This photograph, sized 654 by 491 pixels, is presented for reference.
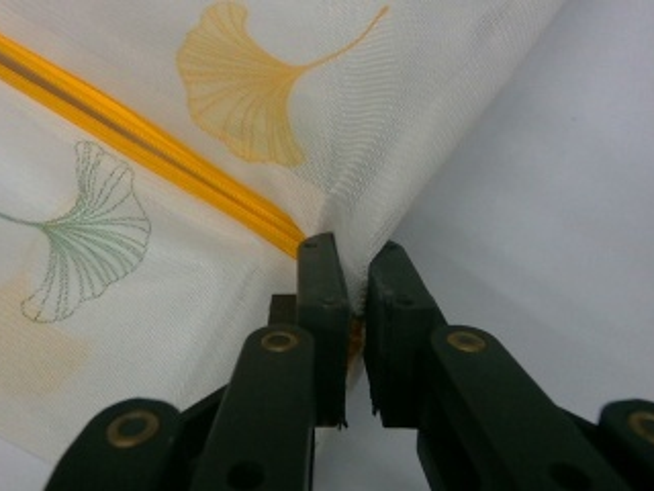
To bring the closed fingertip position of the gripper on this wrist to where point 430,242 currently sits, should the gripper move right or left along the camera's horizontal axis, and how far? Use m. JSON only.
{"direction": "right", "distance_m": 0.027}

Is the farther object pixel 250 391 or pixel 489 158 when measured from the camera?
pixel 489 158

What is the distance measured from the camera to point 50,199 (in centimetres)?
12.8

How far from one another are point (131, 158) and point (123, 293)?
40 millimetres

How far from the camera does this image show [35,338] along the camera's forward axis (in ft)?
0.412

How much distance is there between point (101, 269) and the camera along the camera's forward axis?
0.126 m

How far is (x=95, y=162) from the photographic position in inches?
5.04

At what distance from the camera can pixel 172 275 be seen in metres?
0.125

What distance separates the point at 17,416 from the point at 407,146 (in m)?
0.132

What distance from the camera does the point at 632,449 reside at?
0.055 m

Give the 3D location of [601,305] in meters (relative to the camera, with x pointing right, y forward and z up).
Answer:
(0.080, 0.133, -0.018)

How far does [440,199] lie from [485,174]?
16mm

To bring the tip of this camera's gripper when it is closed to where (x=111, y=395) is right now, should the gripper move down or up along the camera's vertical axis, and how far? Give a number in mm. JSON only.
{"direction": "down", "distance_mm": 36}

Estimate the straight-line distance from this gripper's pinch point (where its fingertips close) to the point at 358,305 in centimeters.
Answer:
1.9

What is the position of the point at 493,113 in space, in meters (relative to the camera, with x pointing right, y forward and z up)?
(0.052, 0.140, 0.041)

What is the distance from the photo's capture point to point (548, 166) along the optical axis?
138mm

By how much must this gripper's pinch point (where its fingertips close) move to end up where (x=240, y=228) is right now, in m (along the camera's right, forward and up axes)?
(-0.029, 0.013, 0.011)

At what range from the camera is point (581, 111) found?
14.1cm

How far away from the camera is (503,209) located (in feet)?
0.447

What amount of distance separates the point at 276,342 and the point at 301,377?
0.010 m

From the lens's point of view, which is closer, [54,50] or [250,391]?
[250,391]

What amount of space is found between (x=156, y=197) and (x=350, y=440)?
0.088 meters

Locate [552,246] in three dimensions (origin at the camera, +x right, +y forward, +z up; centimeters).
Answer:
(6.7, 13.5, 0.0)

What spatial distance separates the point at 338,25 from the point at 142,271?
0.300 ft
